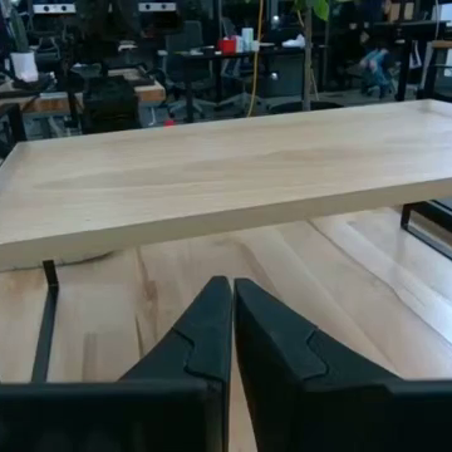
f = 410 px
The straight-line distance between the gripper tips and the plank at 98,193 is 14 centimetres.
